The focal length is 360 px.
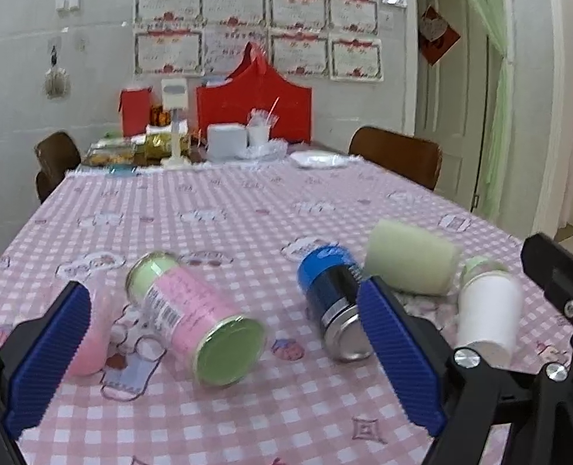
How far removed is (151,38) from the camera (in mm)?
1163

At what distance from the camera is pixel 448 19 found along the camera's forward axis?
2001 mm

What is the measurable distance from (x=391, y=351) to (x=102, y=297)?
0.916ft

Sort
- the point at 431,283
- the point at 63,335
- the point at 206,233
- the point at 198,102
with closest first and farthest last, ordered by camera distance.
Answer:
1. the point at 63,335
2. the point at 431,283
3. the point at 206,233
4. the point at 198,102

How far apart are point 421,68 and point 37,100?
240.0cm

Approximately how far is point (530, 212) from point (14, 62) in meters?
2.923

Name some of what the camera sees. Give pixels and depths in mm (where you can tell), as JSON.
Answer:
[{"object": "small pink cup", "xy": [90, 334]}, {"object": "pink-labelled tin", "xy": [195, 320], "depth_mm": 257}]

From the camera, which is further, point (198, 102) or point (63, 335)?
point (198, 102)

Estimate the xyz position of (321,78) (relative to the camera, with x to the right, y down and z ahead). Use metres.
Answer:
(0.167, -0.657, 1.465)

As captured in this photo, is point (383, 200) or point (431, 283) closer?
point (431, 283)

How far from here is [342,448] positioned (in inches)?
8.89

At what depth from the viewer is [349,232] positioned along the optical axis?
581 mm

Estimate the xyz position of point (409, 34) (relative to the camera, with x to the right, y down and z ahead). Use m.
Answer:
(0.652, -0.936, 1.530)

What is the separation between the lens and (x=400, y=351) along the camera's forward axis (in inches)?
3.68

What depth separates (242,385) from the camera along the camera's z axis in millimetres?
280

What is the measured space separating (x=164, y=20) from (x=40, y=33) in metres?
0.504

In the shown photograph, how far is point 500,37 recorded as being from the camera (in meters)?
1.720

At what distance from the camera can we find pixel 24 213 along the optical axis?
4.078 ft
